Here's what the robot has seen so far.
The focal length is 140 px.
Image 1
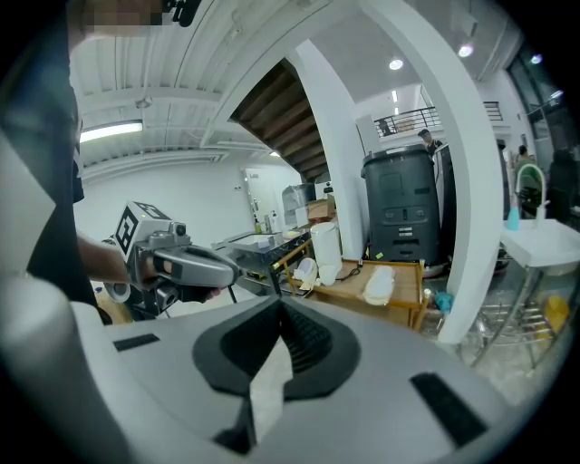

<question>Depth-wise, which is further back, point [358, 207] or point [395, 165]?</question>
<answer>point [358, 207]</answer>
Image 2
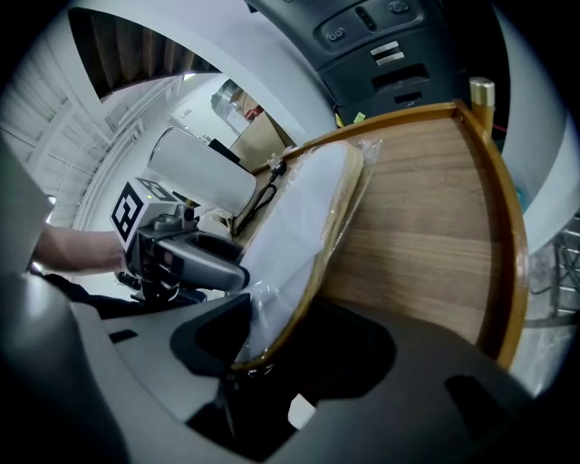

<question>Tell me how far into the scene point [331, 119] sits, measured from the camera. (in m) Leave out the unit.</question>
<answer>0.65</answer>
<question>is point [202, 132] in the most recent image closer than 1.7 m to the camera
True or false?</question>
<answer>false</answer>
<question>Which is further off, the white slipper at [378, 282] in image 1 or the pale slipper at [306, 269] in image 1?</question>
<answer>pale slipper</answer>
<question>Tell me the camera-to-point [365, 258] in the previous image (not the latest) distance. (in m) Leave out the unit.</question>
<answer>1.20</answer>
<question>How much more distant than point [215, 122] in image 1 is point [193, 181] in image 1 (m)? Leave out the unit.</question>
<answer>1.00</answer>
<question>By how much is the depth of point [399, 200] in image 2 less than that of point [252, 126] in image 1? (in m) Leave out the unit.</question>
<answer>1.99</answer>
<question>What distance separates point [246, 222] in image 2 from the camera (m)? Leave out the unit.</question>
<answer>0.28</answer>
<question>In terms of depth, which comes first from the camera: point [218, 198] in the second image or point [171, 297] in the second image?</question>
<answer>point [171, 297] in the second image</answer>
